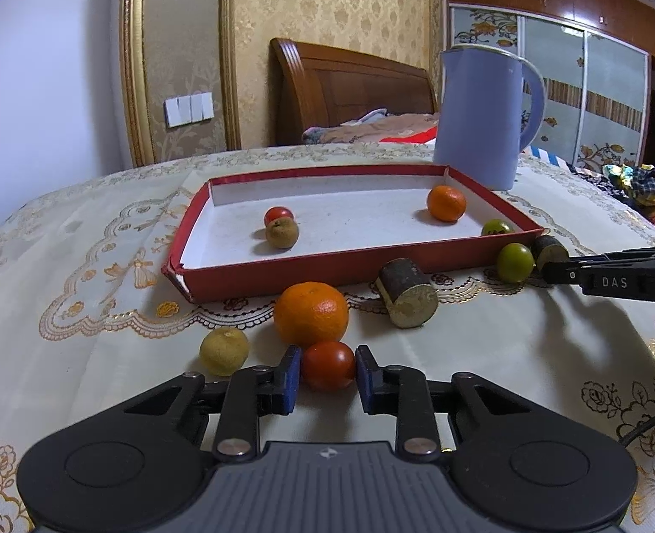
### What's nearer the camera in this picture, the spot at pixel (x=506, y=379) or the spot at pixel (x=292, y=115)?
The spot at pixel (x=506, y=379) is nearer the lens.

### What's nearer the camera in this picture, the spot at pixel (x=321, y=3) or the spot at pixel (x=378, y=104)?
The spot at pixel (x=321, y=3) is nearer the lens.

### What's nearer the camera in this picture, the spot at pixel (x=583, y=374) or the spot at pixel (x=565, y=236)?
The spot at pixel (x=583, y=374) is nearer the lens.

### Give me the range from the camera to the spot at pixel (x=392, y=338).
Maybe 19.3 centimeters.

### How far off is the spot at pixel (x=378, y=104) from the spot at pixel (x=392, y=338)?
Best guess: 178.0 centimeters.

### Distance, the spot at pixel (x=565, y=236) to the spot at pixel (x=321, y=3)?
154.8 centimeters

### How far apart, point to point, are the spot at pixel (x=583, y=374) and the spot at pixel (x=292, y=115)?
Roughly 126.7 centimeters.

